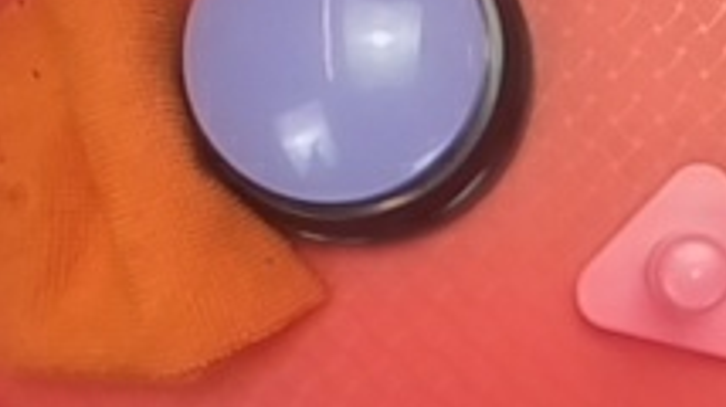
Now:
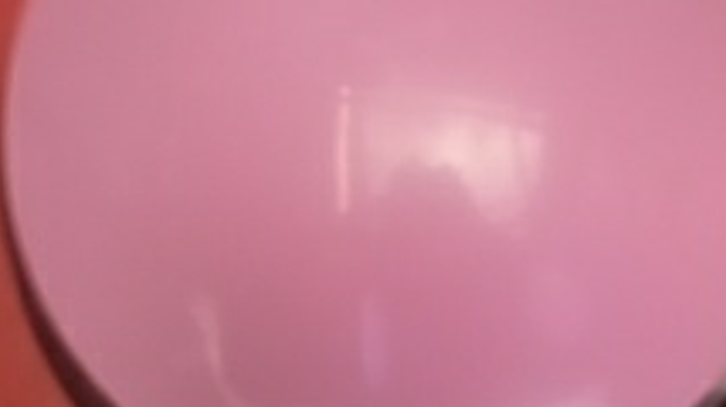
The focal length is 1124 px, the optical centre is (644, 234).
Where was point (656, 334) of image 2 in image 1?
out of view
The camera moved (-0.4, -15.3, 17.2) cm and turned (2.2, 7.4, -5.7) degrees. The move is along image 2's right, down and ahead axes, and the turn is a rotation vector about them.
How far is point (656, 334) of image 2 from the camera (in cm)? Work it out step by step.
Match in image 1: out of view, so can't triangulate
Depth by eye ≈ 9.7 cm
